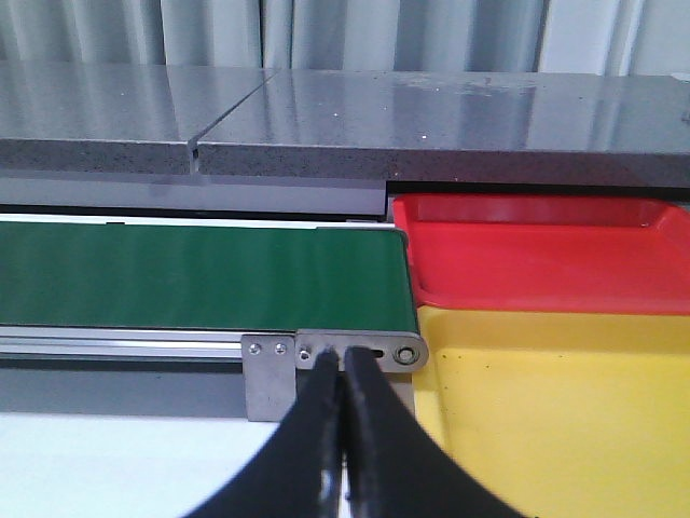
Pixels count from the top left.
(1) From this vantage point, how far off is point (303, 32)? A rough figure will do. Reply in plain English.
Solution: 1219 millimeters, roughly.
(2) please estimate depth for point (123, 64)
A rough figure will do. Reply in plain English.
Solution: 1191 millimeters from the camera.
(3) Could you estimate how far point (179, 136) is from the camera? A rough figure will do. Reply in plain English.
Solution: It's 626 millimeters away.
